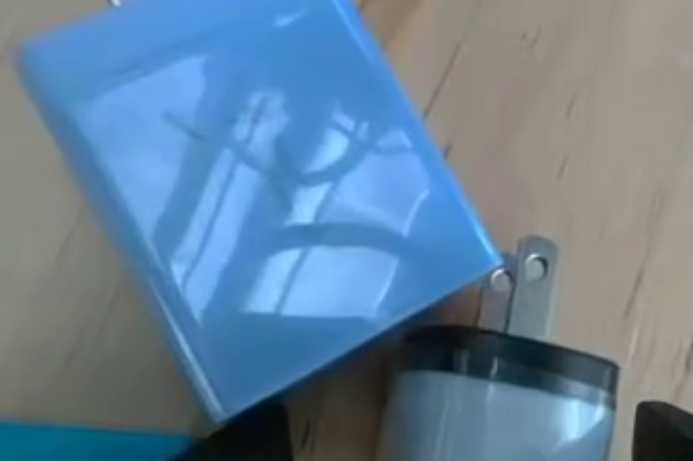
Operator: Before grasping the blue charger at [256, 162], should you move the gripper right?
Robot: no
